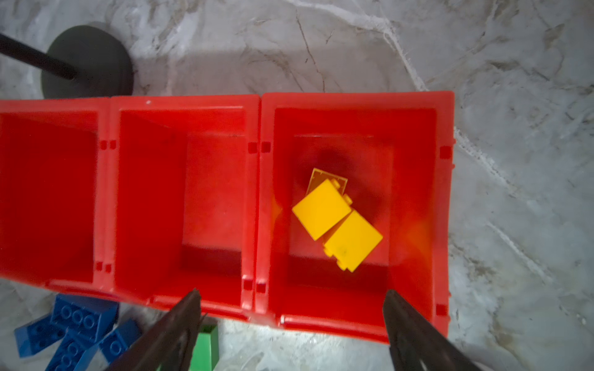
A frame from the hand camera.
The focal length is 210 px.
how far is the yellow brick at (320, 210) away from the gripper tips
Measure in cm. 9 cm.
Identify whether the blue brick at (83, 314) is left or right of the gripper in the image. Left.
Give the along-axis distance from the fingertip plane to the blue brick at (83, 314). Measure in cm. 9 cm.
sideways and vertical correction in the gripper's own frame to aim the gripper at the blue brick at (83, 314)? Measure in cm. 24 cm left / 14 cm down.
